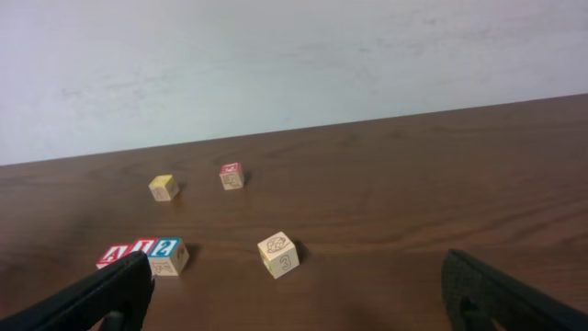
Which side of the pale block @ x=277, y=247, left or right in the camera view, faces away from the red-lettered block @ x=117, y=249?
right
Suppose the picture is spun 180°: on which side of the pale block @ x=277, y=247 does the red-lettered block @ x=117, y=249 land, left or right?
right
